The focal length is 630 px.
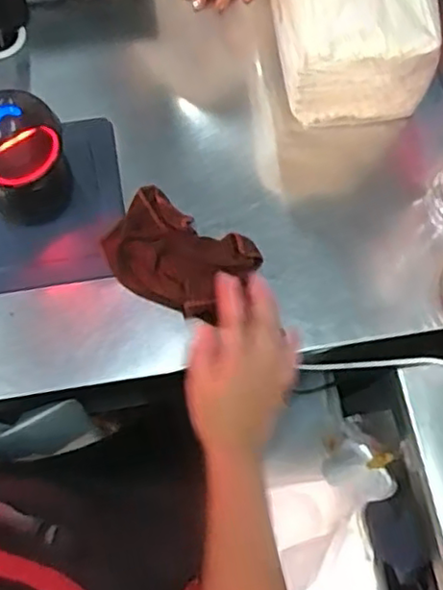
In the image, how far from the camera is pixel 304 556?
33.02 inches

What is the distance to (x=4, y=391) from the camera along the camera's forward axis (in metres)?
0.625

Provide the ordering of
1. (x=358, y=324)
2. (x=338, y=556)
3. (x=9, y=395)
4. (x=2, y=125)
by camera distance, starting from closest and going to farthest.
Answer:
1. (x=2, y=125)
2. (x=9, y=395)
3. (x=358, y=324)
4. (x=338, y=556)

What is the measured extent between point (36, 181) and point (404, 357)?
1.388ft

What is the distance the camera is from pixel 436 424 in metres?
0.673

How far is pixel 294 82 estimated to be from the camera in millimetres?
663

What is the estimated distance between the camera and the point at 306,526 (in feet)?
3.089

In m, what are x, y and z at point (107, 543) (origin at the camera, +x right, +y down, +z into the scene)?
(-0.125, 0.267, 0.702)

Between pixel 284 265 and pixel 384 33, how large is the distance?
0.258 meters

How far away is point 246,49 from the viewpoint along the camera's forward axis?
1.035 metres

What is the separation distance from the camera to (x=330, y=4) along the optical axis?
0.599 metres

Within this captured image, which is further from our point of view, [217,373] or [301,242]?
[301,242]

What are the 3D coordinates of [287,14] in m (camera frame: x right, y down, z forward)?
(0.071, -0.302, 0.664)

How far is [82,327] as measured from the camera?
0.659 metres

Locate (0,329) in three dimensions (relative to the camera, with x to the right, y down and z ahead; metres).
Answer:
(-0.231, 0.035, 0.646)

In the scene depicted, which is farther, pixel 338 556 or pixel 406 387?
pixel 338 556

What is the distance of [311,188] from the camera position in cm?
86.4

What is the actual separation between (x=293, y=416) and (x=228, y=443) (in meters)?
0.349

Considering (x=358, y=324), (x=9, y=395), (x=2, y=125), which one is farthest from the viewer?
(x=358, y=324)

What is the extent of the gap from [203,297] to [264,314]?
79 mm

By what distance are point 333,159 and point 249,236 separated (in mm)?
195

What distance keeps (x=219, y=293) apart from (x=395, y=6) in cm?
31.8

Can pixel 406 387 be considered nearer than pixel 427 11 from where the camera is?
No
